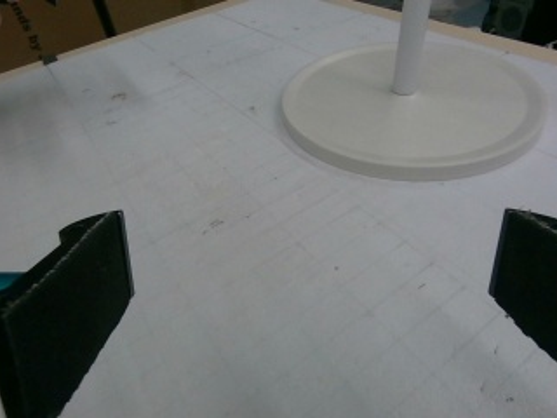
Estimate the camera's range to the spot at <147, 225>.
(A) 247 millimeters (B) 943 millimeters (C) 126 millimeters (D) 482 millimeters
=> A
I need to know: is the spot at <369, 295> over 97 millimeters from the camera?
(A) Yes (B) No
=> A
Estimate how far from the lens the spot at <120, 385> is.
(A) 78 millimeters (B) 36 millimeters (C) 170 millimeters
=> C
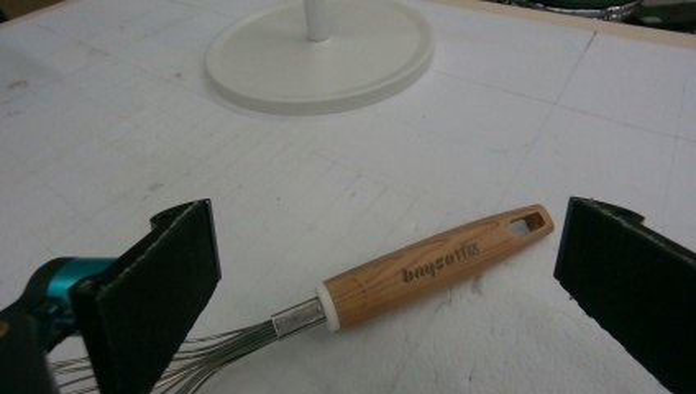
Estimate the camera's range to the spot at <288, 201>.
(A) 117 millimeters (B) 207 millimeters
=> B
I need to know: is the spot at <109, 33> over 700 millimeters from the camera?
(A) No (B) Yes
=> A
Estimate how far from the lens the spot at <678, 132> is.
(A) 52 millimeters (B) 447 millimeters (C) 218 millimeters (D) 106 millimeters
=> C
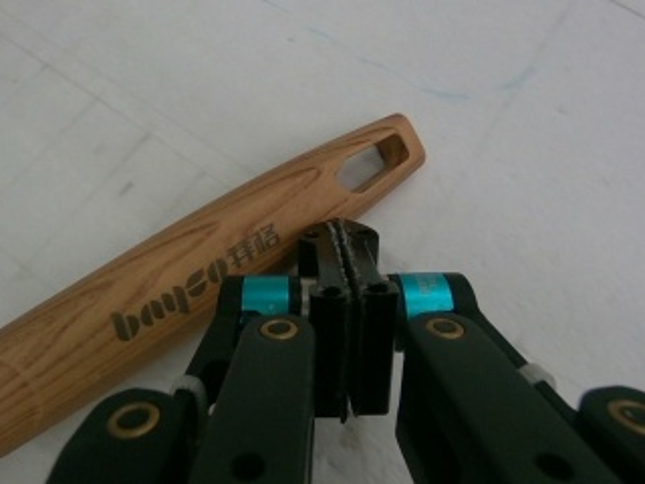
Estimate the camera's range to the spot at <250, 359>.
(A) 62 millimeters (B) 39 millimeters (C) 16 millimeters (D) 25 millimeters
=> A
I need to know: is the spot at <107, 73> over 270 millimeters from the camera?
(A) No (B) Yes
=> A
Estimate how far from the lens the spot at <142, 230> is.
(A) 108 millimeters (B) 205 millimeters
=> A
